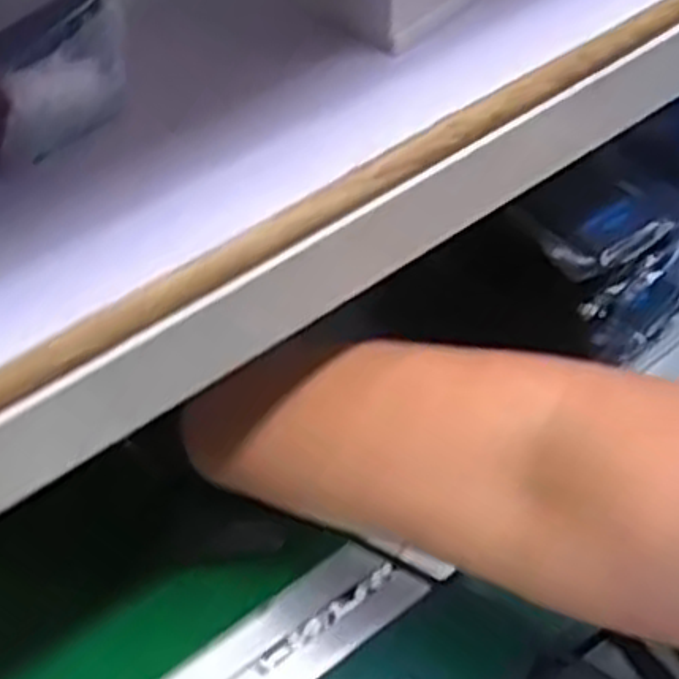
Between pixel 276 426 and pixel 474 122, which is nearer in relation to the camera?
pixel 474 122

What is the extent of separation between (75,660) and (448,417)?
0.24m

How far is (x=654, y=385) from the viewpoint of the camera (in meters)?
0.40

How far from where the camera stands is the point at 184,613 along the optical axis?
517 mm

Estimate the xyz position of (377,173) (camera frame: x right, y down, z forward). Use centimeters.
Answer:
(1.3, -5.8, 37.0)

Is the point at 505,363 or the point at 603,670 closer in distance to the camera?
the point at 505,363

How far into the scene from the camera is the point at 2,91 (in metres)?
0.34

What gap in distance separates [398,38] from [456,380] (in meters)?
0.13

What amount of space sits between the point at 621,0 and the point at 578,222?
4.23 inches

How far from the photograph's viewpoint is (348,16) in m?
0.41

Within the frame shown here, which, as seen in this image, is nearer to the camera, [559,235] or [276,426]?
[276,426]

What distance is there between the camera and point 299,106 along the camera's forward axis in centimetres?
41.7

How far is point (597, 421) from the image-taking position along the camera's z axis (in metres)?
0.38

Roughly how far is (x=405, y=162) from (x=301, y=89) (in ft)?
0.22

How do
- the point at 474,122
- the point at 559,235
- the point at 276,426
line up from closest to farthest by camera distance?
the point at 474,122, the point at 276,426, the point at 559,235

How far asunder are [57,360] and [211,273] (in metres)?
0.06

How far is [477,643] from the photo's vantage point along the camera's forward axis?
0.48m

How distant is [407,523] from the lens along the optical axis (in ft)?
1.38

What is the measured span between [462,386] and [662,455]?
79 millimetres

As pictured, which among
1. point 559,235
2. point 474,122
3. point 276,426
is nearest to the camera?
point 474,122

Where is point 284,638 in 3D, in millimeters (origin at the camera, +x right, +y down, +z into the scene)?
(-26, 136, 497)

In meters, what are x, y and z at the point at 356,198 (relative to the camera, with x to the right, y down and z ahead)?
(0.006, -0.048, 0.366)

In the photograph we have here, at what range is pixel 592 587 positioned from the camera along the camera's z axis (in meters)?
0.38
